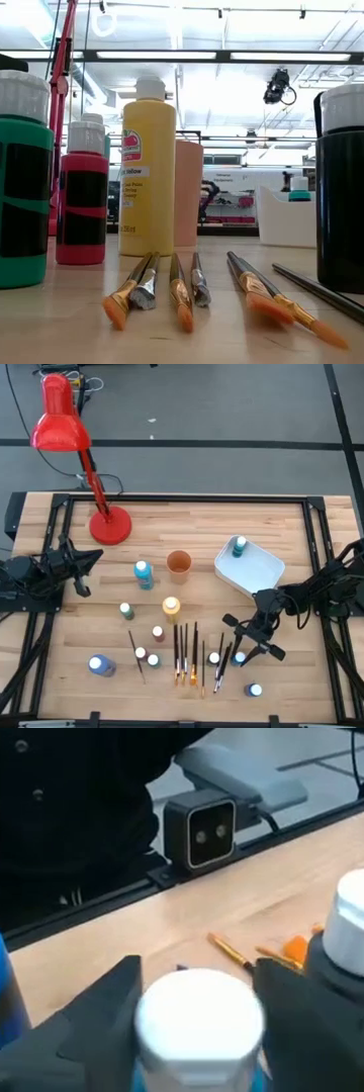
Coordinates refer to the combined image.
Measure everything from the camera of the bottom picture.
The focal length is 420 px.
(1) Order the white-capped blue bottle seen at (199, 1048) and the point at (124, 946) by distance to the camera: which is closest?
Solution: The white-capped blue bottle seen at (199, 1048)
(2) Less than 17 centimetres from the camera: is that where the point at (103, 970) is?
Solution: No
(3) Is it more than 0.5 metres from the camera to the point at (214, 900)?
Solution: No
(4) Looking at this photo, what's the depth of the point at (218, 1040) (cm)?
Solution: 8.2 centimetres
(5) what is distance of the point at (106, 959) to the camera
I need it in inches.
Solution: 9.6 inches
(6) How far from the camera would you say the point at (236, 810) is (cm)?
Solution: 31.7 centimetres
